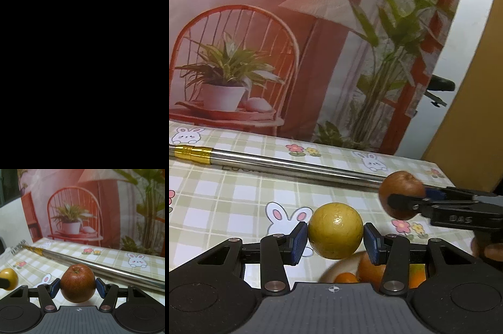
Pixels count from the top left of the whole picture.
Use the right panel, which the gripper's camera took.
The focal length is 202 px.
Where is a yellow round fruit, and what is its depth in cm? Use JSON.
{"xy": [336, 230], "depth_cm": 12.2}
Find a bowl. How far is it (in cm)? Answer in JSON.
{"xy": [338, 269], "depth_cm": 21.3}
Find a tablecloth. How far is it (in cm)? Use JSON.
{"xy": [203, 201], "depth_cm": 24.1}
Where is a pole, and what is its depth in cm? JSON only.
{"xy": [284, 164], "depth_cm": 33.4}
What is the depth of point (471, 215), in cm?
15.5
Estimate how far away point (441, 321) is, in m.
0.039
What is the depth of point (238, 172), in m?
0.313
